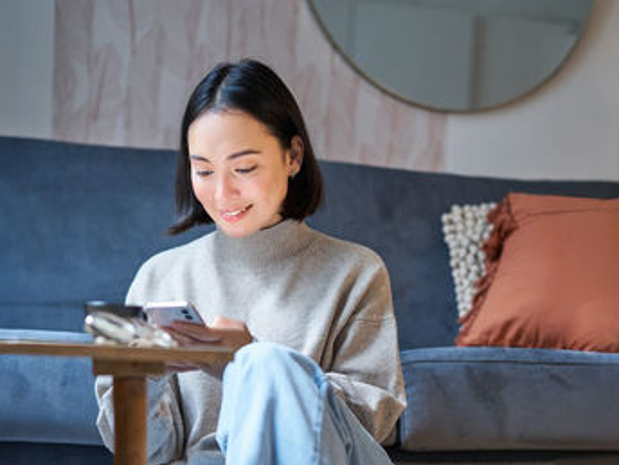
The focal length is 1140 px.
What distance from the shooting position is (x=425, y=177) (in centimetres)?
253

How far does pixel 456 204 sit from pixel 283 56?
63cm

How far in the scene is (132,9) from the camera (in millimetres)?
2804

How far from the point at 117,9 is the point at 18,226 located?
71 centimetres

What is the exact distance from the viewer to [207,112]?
1437 mm

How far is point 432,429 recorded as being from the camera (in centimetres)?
177

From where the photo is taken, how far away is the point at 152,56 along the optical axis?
281 cm

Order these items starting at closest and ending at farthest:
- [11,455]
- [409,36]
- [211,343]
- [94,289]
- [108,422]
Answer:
[211,343] → [108,422] → [11,455] → [94,289] → [409,36]

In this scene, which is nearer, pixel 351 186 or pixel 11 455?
pixel 11 455

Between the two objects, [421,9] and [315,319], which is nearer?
[315,319]

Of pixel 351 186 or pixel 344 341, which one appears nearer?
pixel 344 341

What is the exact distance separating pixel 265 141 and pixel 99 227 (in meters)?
0.99

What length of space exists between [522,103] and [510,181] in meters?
0.41

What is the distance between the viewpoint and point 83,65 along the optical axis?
2786 millimetres

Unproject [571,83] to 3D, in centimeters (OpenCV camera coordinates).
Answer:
(68, -39, 292)

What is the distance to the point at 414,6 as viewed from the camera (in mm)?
2842

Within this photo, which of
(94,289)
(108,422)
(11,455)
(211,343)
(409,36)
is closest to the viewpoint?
(211,343)

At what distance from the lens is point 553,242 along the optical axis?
91.5 inches

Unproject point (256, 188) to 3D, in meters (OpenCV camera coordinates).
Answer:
(-0.07, -0.05, 1.44)

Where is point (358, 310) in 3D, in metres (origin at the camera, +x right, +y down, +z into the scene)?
(0.06, 0.10, 1.41)

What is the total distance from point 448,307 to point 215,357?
1.51 m

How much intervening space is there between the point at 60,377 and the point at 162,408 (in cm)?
50

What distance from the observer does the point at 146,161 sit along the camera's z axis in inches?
95.7
